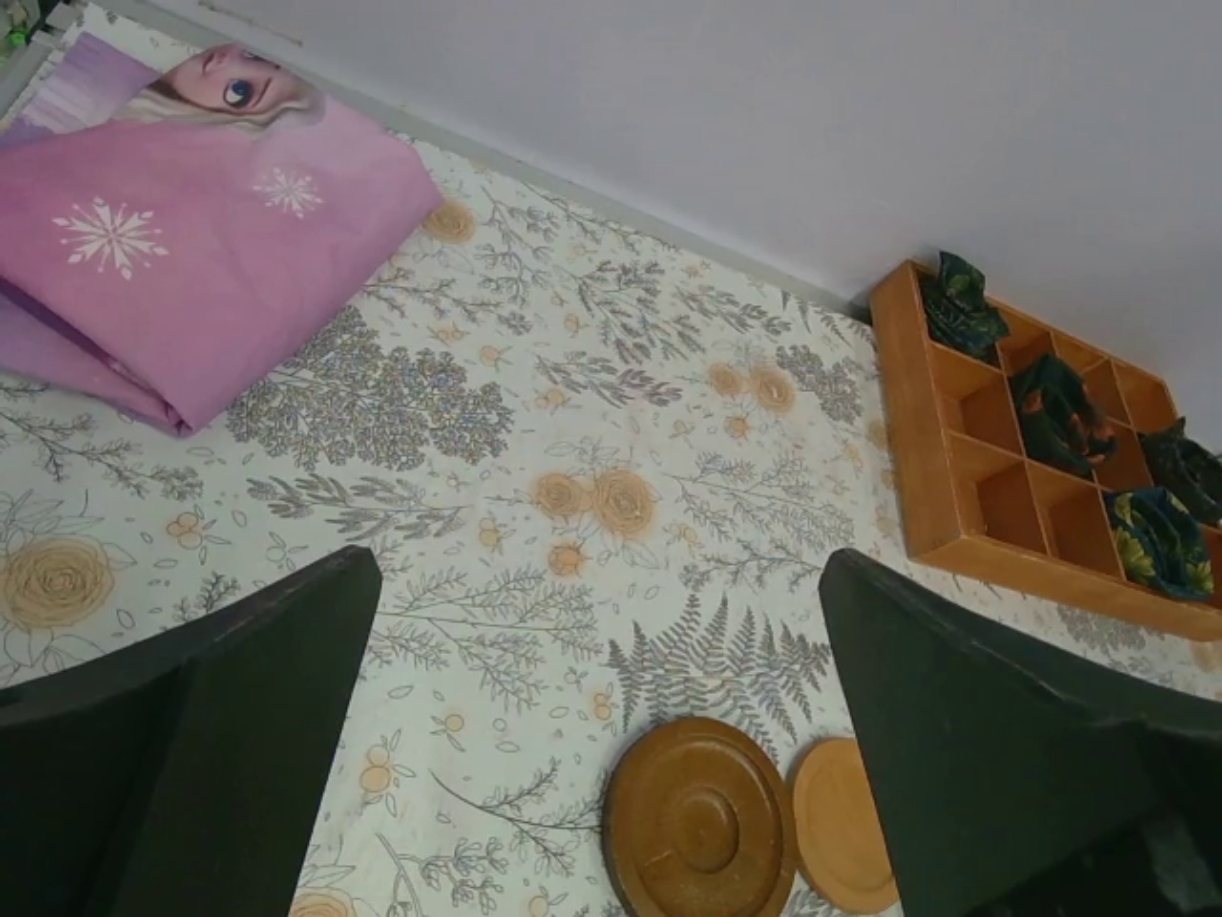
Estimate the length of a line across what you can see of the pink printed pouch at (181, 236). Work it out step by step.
Actual span ≈ 16.7 cm
Endpoints: (40, 117), (305, 341)
Span in the image = √((305 - 40)² + (341 - 117)²) = 347 px
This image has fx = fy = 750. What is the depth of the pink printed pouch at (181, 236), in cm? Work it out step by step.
Depth = focal length · actual span / span in the image = 750 · 16.7 / 347 = 36.1 cm
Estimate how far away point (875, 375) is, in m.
0.614
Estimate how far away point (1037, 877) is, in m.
0.076
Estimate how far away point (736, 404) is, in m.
0.527
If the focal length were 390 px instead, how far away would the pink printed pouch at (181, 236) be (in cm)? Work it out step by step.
Depth = focal length · actual span / span in the image = 390 · 16.7 / 347 = 18.8 cm
